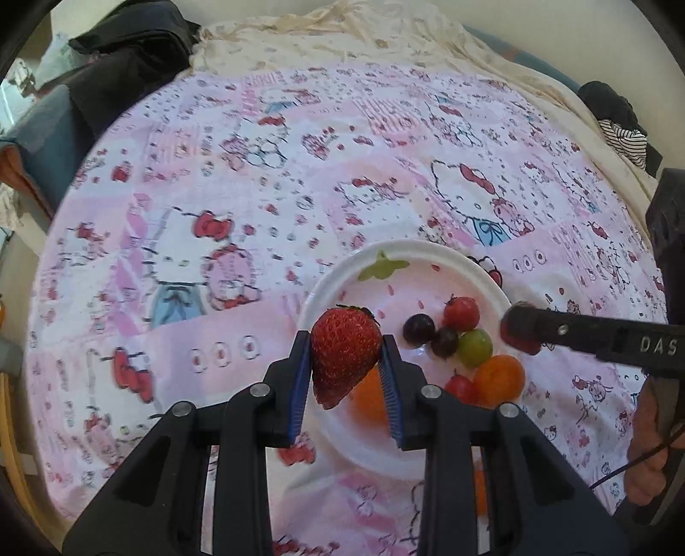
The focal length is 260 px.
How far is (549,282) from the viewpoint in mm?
233

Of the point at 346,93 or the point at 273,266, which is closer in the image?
the point at 273,266

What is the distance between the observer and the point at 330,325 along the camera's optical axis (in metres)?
0.11

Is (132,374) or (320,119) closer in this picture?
(132,374)

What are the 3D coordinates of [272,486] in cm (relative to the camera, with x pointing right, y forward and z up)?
(-4.9, 13.3, -14.5)

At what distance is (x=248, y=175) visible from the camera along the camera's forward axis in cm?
26.8

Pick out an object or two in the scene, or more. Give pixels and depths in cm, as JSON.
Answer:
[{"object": "white plate", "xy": [428, 252], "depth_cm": 23.4}, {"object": "red strawberry", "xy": [345, 355], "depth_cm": 10.0}]

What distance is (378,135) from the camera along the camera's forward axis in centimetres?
33.6

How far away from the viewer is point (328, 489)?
0.451 feet

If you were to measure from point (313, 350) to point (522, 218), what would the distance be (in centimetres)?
30.6

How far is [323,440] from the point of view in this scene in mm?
155

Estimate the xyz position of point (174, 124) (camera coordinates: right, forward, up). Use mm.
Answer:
(-261, 292, 231)

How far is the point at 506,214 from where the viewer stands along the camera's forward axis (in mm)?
275

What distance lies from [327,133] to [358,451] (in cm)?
36.4

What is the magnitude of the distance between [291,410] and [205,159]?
311 millimetres

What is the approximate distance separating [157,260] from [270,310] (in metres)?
0.12

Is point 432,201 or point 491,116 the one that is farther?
point 491,116

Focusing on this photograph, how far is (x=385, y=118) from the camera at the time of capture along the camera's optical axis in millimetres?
355
